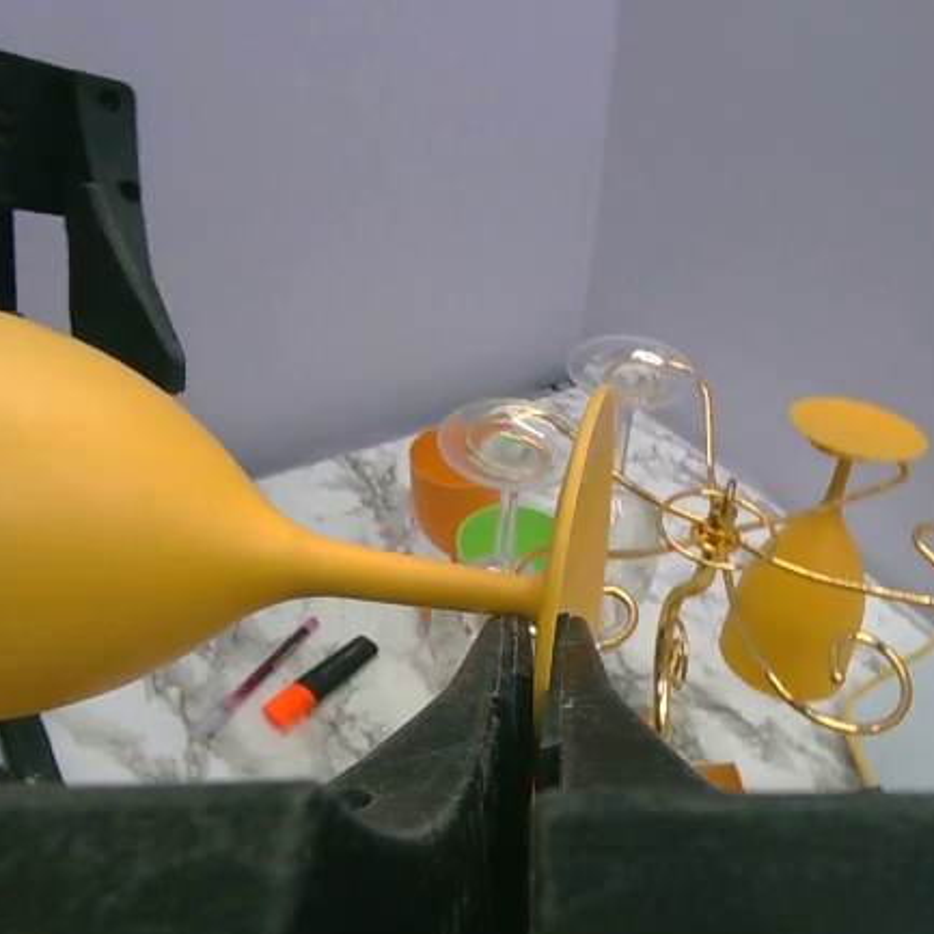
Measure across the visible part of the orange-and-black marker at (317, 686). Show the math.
Physical size: about 10.3 cm
Endpoints: (270, 722), (373, 644)
Apparent size = sqrt((373 - 270)^2 + (722 - 644)^2) = 129 px
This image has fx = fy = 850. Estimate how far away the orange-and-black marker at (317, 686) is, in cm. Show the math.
Distance = focal length * physical size / apparent size = 850 * 10.3 / 129 = 67.9 cm
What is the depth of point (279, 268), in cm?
81.0
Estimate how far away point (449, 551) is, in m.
0.689
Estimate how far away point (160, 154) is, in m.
0.688
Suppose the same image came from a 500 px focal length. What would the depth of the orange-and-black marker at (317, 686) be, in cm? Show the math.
Distance = focal length * physical size / apparent size = 500 * 10.3 / 129 = 39.9 cm
